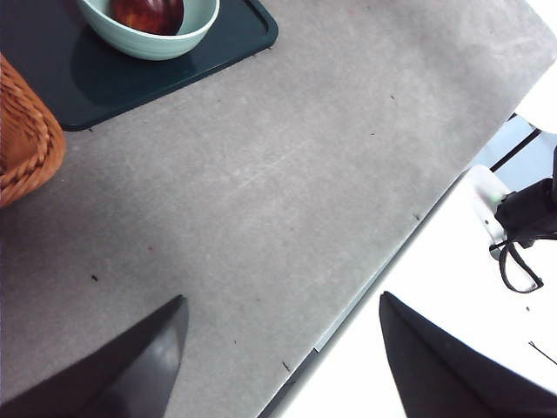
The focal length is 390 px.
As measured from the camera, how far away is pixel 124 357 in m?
0.09

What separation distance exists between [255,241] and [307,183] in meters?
0.09

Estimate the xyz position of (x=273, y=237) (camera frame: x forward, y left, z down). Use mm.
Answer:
(353, 10, 25)

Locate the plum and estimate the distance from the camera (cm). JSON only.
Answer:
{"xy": [149, 13], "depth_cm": 32.9}

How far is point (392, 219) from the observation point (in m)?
0.42

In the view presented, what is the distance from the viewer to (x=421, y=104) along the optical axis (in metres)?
0.51

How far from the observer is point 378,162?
0.44 metres

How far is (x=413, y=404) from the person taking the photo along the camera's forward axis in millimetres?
97

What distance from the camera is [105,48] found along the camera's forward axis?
0.35 metres

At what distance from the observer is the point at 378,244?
398 millimetres

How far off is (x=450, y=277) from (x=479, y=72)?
353 mm

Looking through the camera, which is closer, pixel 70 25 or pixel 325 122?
pixel 70 25

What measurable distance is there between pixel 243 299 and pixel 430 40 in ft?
1.57

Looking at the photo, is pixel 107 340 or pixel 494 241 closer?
pixel 107 340

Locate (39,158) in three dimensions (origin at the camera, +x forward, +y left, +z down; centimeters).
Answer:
(23.7, 14.6, -3.1)

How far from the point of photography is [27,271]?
268 mm

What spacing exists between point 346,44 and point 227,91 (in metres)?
0.19
